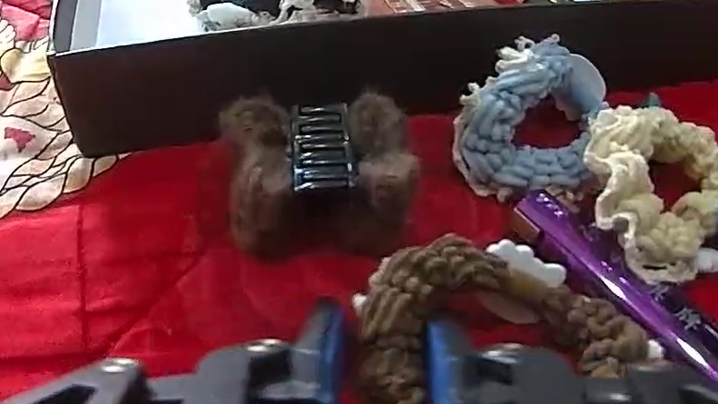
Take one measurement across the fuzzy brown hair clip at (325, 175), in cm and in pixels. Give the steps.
Real size ~ 4.8 cm
Opposite edges: (232, 180), (418, 171)
Size in the image = sqrt((418 - 232)**2 + (180 - 171)**2) = 186 px
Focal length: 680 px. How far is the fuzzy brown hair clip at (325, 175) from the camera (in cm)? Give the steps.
Distance from the camera = focal length * real size / size in the image = 680 * 4.8 / 186 = 17.5 cm
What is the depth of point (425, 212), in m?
0.199
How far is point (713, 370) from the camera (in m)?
0.153
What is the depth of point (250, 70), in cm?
20.0
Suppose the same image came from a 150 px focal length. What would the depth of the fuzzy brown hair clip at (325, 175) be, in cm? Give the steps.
Distance from the camera = focal length * real size / size in the image = 150 * 4.8 / 186 = 3.9 cm
